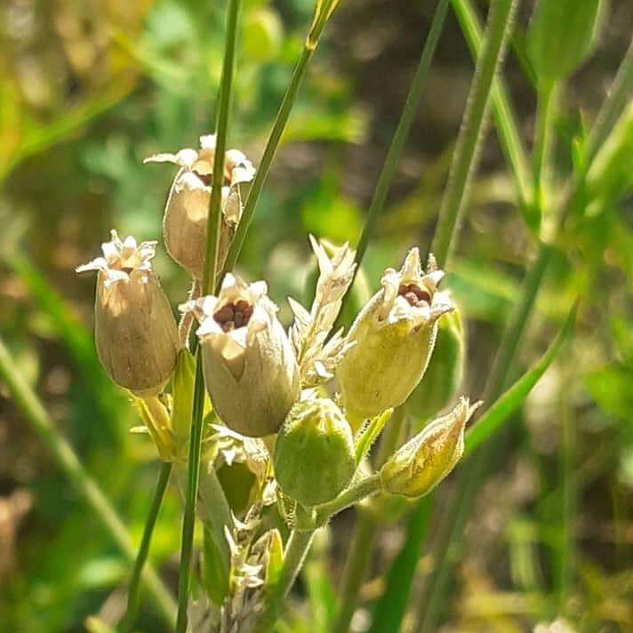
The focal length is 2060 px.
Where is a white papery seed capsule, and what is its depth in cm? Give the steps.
Pixel: (246, 358)
Opposite edges: (228, 276), (264, 436)
Size in pixels = sqrt((264 - 228)^2 + (436 - 276)^2) = 164 px
Physical size: about 1.1 cm
Depth = focal length * physical size / size in pixels = 2060 * 1.1 / 164 = 13.8 cm
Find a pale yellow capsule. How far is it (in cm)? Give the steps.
Pixel: (132, 317)
Opposite edges: (117, 233), (148, 394)
Size in pixels = sqrt((148 - 117)^2 + (394 - 233)^2) = 164 px
Physical size: about 1.2 cm
Depth = focal length * physical size / size in pixels = 2060 * 1.2 / 164 = 15.1 cm
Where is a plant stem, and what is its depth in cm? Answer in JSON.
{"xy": [452, 529], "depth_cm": 19.4}
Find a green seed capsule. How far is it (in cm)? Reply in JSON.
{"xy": [567, 12], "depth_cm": 17.6}
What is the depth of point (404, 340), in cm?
14.6
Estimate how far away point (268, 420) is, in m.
0.144
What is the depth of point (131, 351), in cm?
14.8
